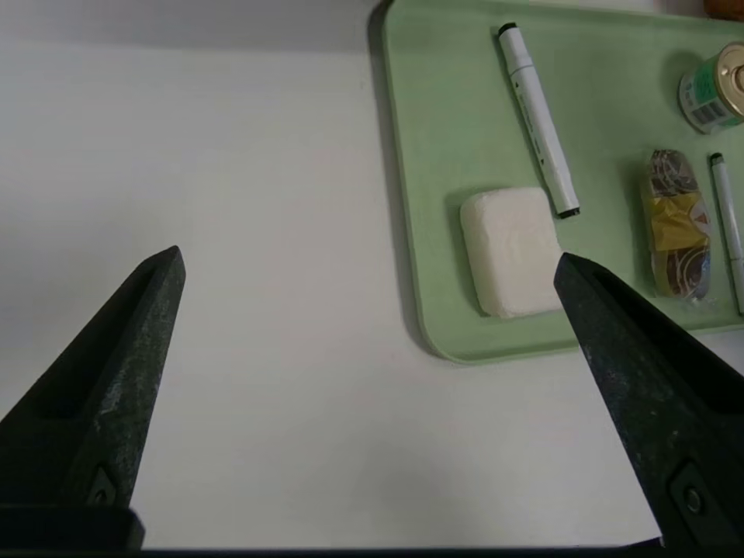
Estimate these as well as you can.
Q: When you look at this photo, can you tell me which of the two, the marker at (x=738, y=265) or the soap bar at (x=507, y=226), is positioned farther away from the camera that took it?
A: The marker
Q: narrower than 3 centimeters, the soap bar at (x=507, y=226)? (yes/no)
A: No
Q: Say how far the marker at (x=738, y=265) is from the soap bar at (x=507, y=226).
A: Approx. 239 millimeters
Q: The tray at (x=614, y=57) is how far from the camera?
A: Approx. 414 millimeters
